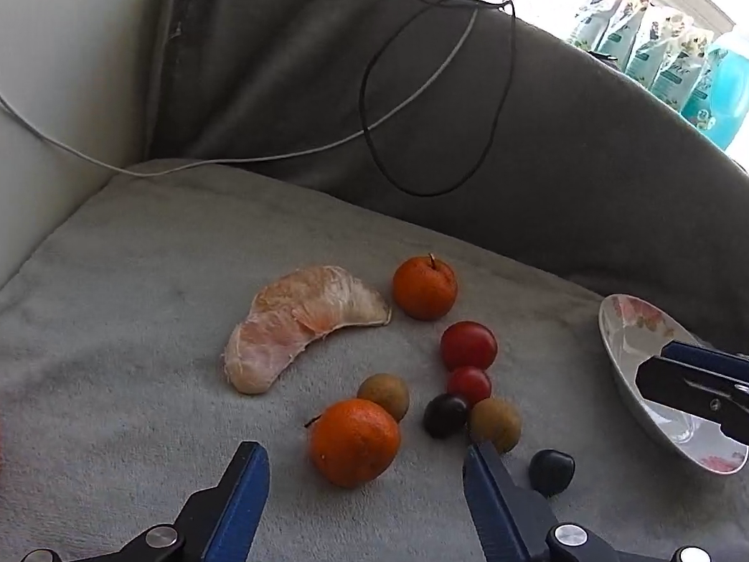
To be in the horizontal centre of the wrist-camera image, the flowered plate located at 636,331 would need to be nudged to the left.
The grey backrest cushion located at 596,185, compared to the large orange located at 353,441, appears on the right side in the image.
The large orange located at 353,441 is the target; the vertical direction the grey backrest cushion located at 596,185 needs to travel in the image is down.
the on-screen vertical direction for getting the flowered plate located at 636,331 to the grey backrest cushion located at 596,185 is up
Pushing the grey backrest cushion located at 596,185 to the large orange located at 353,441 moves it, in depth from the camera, closer
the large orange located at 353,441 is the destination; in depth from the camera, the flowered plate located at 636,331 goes closer
